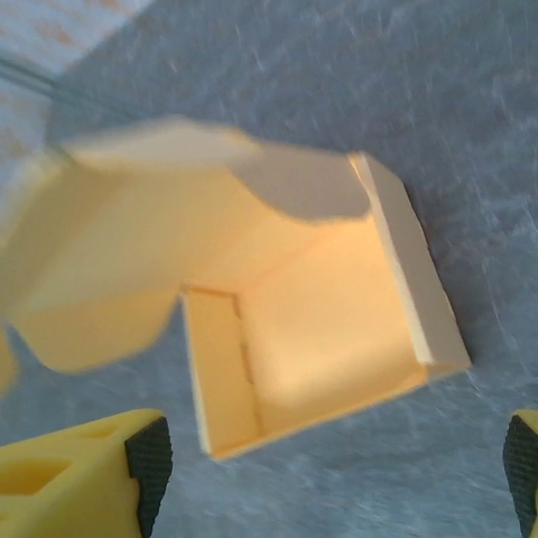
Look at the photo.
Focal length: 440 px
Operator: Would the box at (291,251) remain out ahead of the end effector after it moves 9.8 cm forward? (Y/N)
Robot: Y
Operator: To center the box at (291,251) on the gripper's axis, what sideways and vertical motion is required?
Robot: left 2.7 cm; down 3.7 cm
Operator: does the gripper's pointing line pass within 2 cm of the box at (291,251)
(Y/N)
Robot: N
